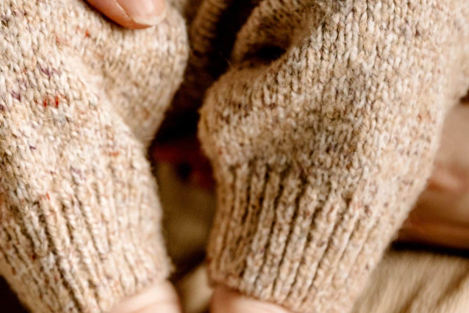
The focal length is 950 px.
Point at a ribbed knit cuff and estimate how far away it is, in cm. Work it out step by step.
Location: (301, 236)
Edges: (210, 236), (391, 236)
Size in pixels = 391 - 210 = 181 px
Physical size ≈ 5.5 cm
Depth = focal length × physical size / size in pixels = 950 × 5.5 / 181 = 28.9 cm
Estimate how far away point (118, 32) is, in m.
0.284
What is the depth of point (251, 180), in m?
0.294
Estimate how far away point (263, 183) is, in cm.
29.1
